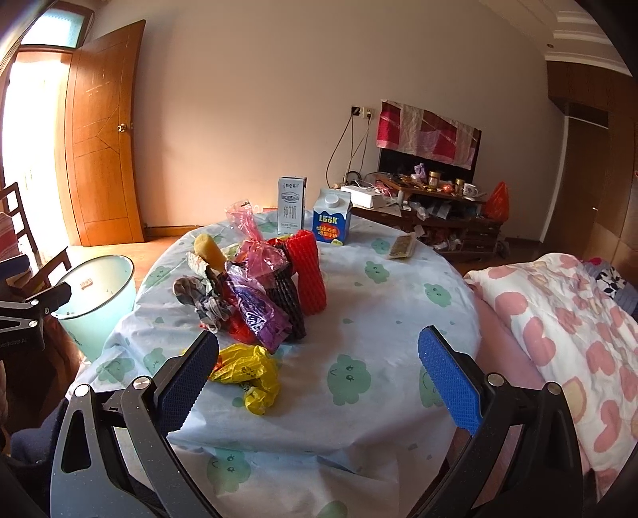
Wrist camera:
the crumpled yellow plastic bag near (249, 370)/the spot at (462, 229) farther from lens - the spot at (462, 229)
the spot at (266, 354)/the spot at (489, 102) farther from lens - the spot at (489, 102)
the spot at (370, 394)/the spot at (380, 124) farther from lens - the spot at (380, 124)
